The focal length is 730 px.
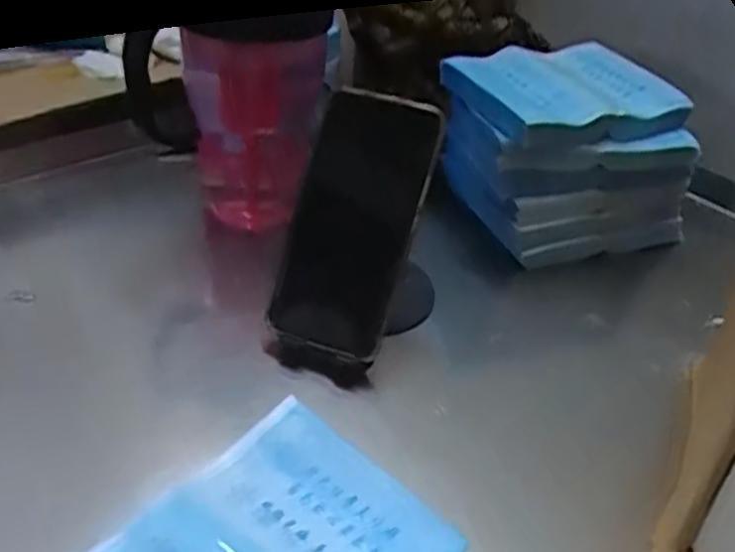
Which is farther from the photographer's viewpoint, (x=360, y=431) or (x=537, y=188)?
(x=537, y=188)

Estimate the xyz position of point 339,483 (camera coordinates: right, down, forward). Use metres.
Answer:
(-0.014, 0.107, 0.377)

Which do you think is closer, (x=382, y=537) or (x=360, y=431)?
(x=382, y=537)

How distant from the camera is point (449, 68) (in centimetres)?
58.3

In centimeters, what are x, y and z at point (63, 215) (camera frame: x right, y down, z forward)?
(-28.3, -5.6, 68.3)

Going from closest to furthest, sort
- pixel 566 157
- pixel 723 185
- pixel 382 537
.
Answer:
pixel 382 537 < pixel 566 157 < pixel 723 185

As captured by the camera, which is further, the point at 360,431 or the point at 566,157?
the point at 566,157

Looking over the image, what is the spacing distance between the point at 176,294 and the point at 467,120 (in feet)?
0.893

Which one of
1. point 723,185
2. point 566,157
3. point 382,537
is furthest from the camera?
point 723,185

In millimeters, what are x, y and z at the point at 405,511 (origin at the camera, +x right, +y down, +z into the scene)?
(19, 117, 364)

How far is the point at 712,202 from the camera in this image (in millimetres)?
686

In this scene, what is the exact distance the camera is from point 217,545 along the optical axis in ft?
1.111

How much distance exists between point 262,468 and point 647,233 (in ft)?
1.258

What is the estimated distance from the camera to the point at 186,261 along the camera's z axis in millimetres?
563

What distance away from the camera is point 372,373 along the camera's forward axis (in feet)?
1.535

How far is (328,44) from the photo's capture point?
54.0cm

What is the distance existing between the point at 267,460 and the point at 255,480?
13mm

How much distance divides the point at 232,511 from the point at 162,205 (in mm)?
340

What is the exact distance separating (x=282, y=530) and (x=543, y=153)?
0.322 m

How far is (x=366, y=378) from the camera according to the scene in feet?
1.533

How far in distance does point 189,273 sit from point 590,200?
1.034ft

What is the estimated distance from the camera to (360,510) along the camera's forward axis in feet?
1.193

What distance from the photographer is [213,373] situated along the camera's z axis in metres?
0.686
